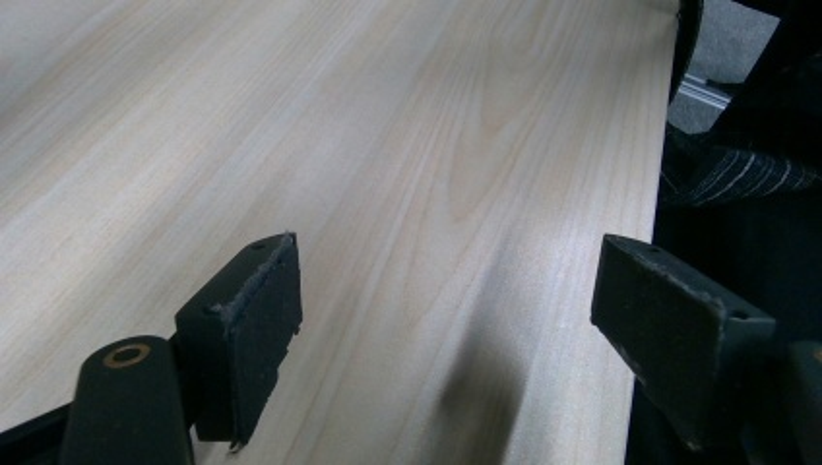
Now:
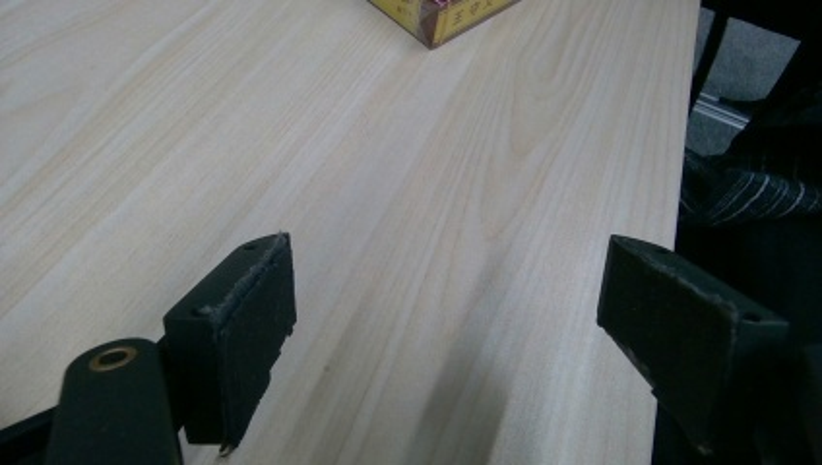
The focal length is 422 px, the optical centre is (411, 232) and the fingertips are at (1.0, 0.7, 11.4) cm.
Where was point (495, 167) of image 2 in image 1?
[465, 143]
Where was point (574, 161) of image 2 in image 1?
[550, 137]
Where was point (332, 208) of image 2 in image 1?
[289, 188]
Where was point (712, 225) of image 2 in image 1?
[695, 205]
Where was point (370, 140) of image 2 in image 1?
[331, 116]
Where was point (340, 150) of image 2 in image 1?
[298, 127]
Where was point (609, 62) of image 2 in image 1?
[588, 33]
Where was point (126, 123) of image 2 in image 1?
[63, 99]
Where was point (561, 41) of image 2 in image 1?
[538, 10]
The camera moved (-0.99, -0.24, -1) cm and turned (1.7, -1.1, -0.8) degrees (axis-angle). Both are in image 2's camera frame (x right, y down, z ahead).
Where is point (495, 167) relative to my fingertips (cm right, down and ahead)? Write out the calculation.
Match in image 1: (465, 143)
Lens distortion: small
Corrected for the turn = (465, 143) rotated by (-1.7, 1.1, 0.8) degrees = (474, 157)
Shift in x = 474 - 495 = -21 px
Pixels from centre = 474 - 411 = 63 px
Depth = (focal length * move right - pixels from centre * move ahead) / shift = (422 * (-0.99) - 63 * (-1)) / (-21) = (-417.78 - (-63)) / (-21) = -354.78 / (-21) = 16.9 cm
Right of the camera = (x - centre x) * depth / focal length = (495 - 411) * 16.9 / 422 = 3.4 cm
Down from the camera = (y - centre y) * depth / focal length = (167 - 232) * 16.9 / 422 = -2.6 cm
Offset = (right, down, depth) - fingertips = (3.4, -2.6, 16.9) - (1.0, 0.7, 11.4) = (2.4, -3.3, 5.5) cm
If I closed now, would that point be between the fingertips? no
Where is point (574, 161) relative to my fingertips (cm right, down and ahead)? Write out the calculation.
Match in image 1: (550, 137)
Lens distortion: small
Corrected for the turn = (550, 137) rotated by (-1.7, 1.1, 0.8) degrees = (559, 151)
Shift in x = 559 - 574 = -15 px
Pixels from centre = 559 - 411 = 148 px
Depth = (focal length * move right - pixels from centre * move ahead) / shift = (422 * (-0.99) - 148 * (-1)) / (-15) = (-417.78 - (-148)) / (-15) = -269.78 / (-15) = 18.0 cm
Right of the camera = (x - centre x) * depth / focal length = (574 - 411) * 18.0 / 422 = 7.0 cm
Down from the camera = (y - centre y) * depth / focal length = (161 - 232) * 18.0 / 422 = -3.0 cm
Offset = (right, down, depth) - fingertips = (7.0, -3.0, 18.0) - (1.0, 0.7, 11.4) = (6.0, -3.7, 6.6) cm
If I closed now, would that point be between the fingertips? no
